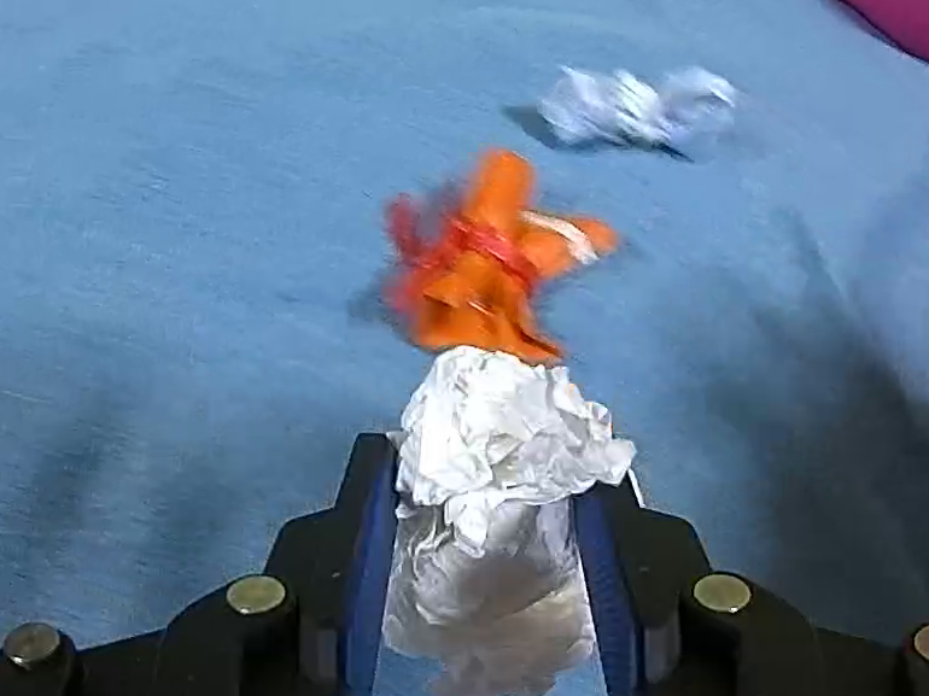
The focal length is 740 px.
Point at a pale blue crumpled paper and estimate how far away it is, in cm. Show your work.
Position in the image: (642, 109)
Opposite edges: (536, 111), (735, 111)
Size in the image = 735 - 536 = 199 px
Actual size ≈ 8.1 cm
Distance from the camera = focal length * actual size / size in the image = 740 * 8.1 / 199 = 30.1 cm
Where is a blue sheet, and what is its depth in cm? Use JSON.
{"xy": [93, 187], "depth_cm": 25.1}
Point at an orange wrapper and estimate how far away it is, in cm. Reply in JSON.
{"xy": [485, 272], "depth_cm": 21.1}
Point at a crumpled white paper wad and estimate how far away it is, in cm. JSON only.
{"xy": [497, 501], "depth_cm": 10.4}
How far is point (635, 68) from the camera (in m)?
0.345
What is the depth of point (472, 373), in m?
0.120
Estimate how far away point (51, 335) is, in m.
0.205
